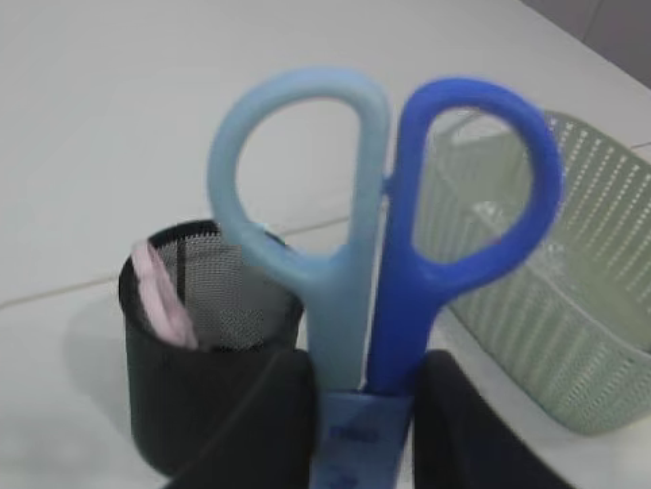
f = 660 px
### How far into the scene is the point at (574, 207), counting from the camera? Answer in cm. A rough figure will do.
51 centimetres.

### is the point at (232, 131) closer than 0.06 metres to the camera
No.

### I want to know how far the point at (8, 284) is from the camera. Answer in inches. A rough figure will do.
16 inches.

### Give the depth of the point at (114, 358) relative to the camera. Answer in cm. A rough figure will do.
39 centimetres.

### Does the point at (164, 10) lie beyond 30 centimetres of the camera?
Yes.

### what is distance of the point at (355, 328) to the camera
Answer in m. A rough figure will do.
0.11 metres.

